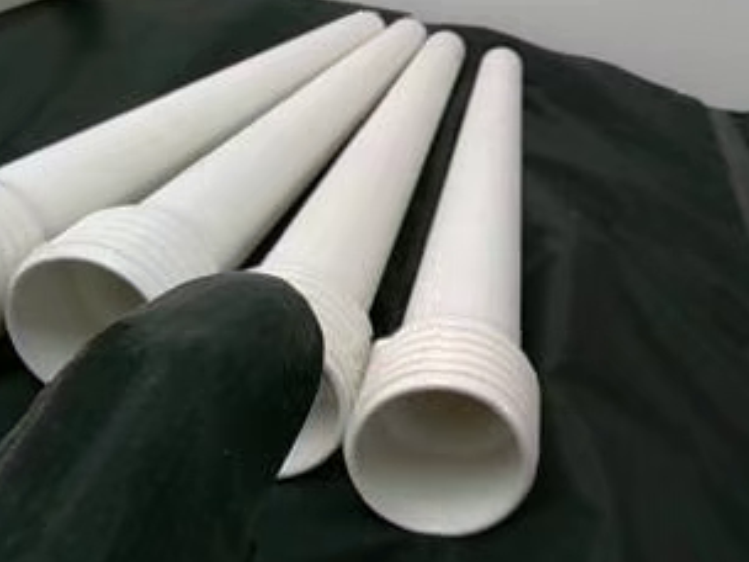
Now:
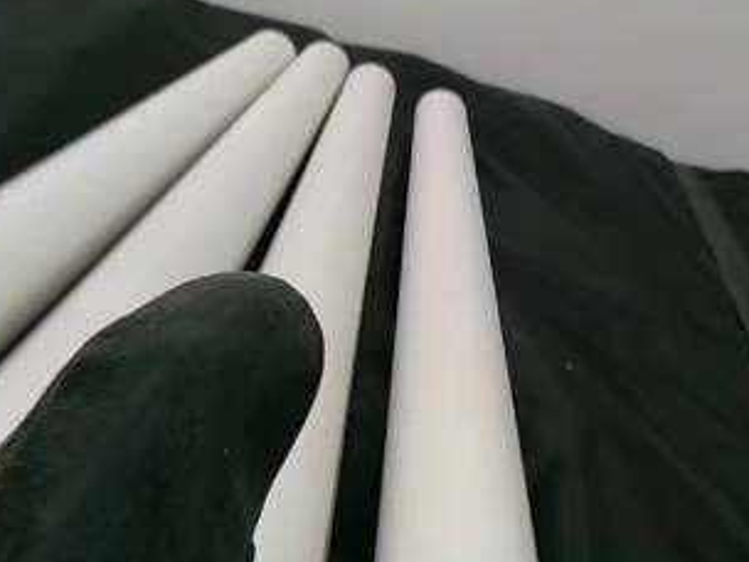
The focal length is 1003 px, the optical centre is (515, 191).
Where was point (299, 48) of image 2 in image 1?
[387, 23]
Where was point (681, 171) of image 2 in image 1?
[713, 111]
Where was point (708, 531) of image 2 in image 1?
[674, 317]
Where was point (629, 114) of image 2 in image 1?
[671, 69]
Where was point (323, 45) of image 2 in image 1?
[407, 21]
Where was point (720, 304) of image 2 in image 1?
[724, 196]
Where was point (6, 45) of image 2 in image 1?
[169, 26]
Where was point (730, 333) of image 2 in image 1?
[727, 214]
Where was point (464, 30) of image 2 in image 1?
[527, 5]
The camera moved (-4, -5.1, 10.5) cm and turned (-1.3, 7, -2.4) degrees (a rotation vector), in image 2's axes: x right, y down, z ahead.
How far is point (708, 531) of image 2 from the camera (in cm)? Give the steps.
Same point in image 1: (674, 317)
Lens distortion: small
With the camera's turn undone = (674, 317) rotated by (1.3, -7, 2.4) degrees = (545, 297)
Disparity in y = 297 - 531 = -234 px
Pixels from centre = 297 - 191 = 106 px
Depth = (focal length * move down - pixels from centre * move ahead) / disparity = (1003 * (-5.1) - 106 * 10.5) / (-234) = (-5115.3 - 1113) / (-234) = -6228.3 / (-234) = 26.6 cm
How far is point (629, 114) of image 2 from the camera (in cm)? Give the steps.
Same point in image 1: (671, 69)
Lens distortion: small
With the camera's turn undone = (671, 69) rotated by (1.3, -7, 2.4) degrees = (553, 51)
Disparity in x = 553 - 629 = -76 px
Pixels from centre = 553 - 515 = 38 px
Depth = (focal length * move right - pixels from centre * move ahead) / disparity = (1003 * (-4) - 38 * 10.5) / (-76) = (-4012 - 399) / (-76) = -4411 / (-76) = 58.0 cm
